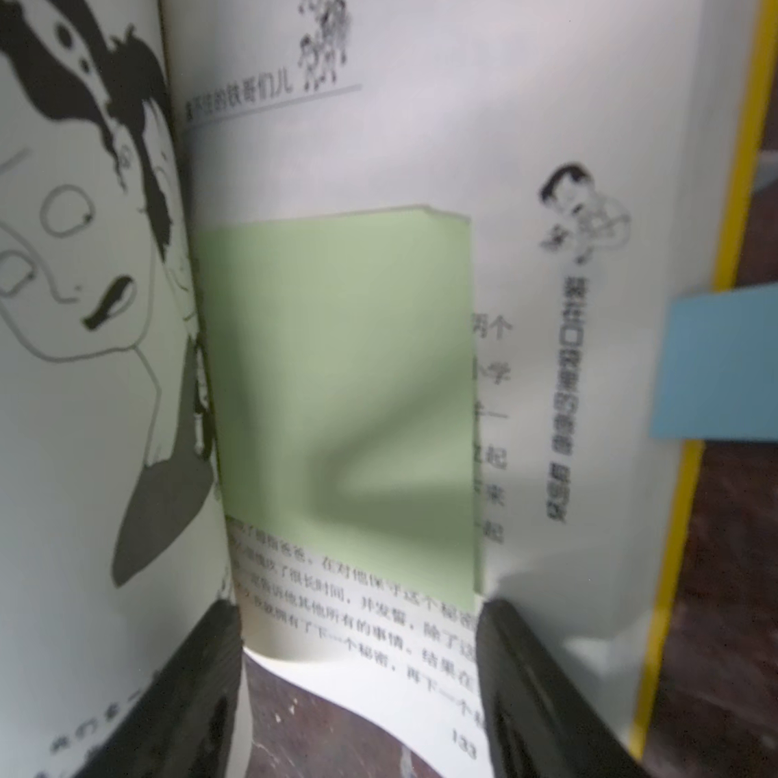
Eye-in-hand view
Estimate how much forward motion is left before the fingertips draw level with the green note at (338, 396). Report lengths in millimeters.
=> 23 mm
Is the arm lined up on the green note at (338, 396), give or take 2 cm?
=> No
